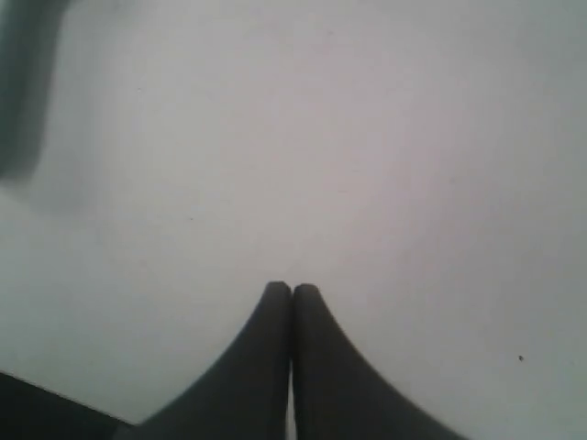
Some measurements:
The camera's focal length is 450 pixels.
The point at <398, 52>: less than 50 centimetres from camera? True or false?
=> True
Find the depth of the point at <163, 96>. Answer in a sentence.
=> I'd say 22.0 centimetres.
distance from camera to the point at <381, 61>? Tell me briefly.
=> Around 22.7 centimetres.
What's the distance from my viewpoint to the point at <121, 77>? Answer in a sentence.
=> It's about 21.7 centimetres away.
